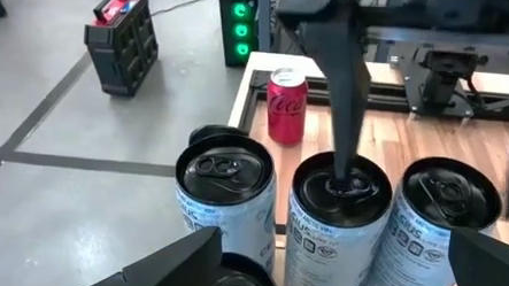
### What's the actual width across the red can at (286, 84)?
About 6.3 cm.

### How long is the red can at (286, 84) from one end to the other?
It comes to about 13.0 cm.

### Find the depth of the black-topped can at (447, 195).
Approximately 20.3 cm.

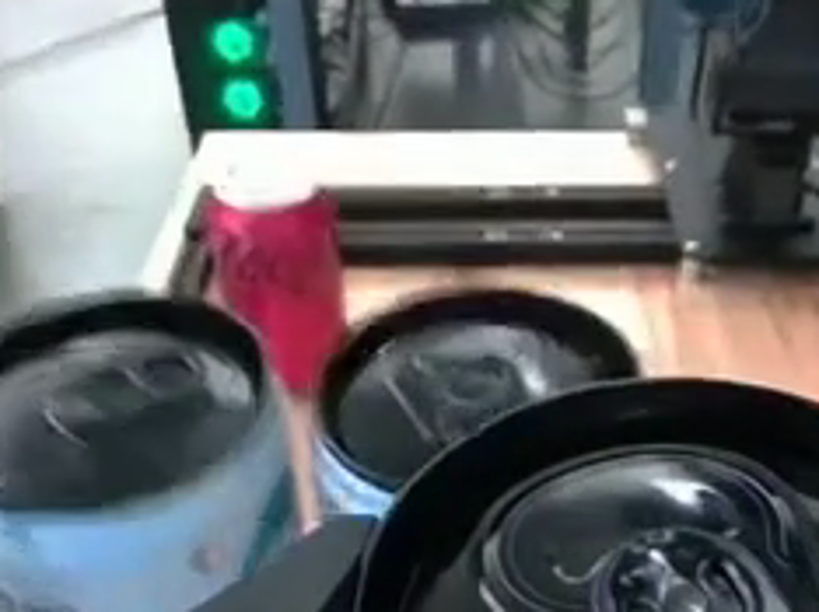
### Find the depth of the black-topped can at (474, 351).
Approximately 19.5 cm.

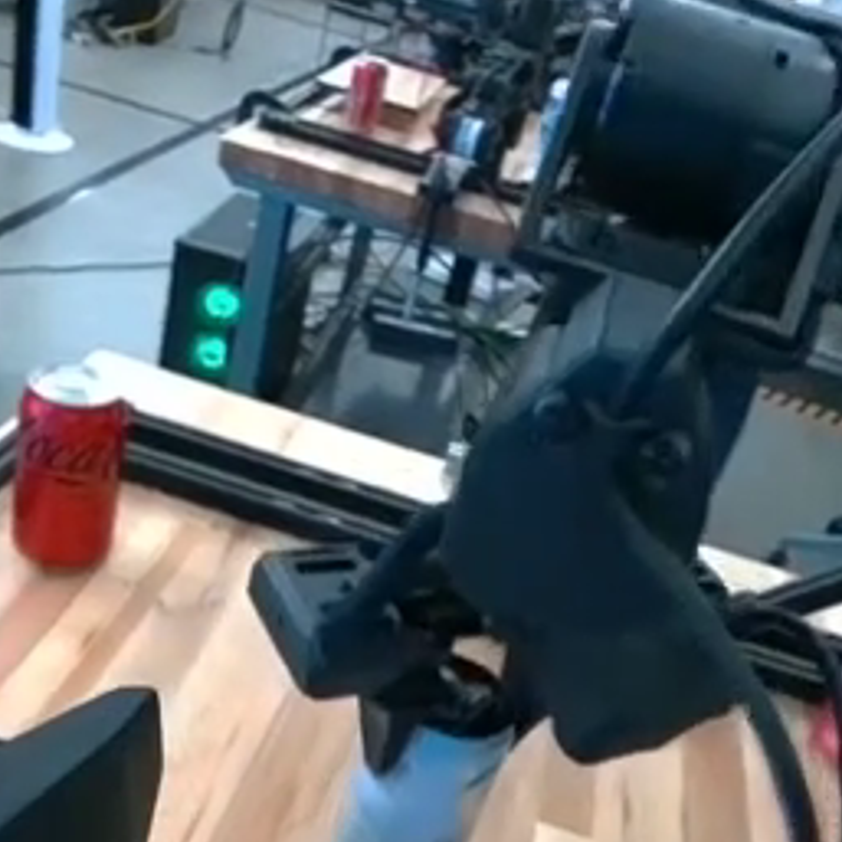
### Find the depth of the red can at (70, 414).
Approximately 62.6 cm.

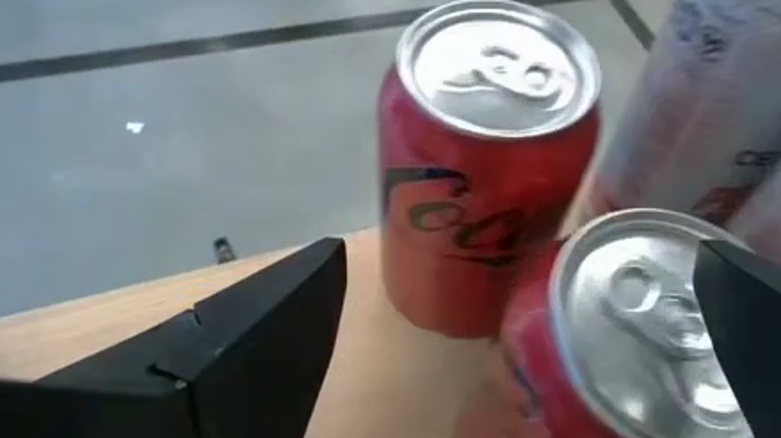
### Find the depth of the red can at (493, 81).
Approximately 15.1 cm.

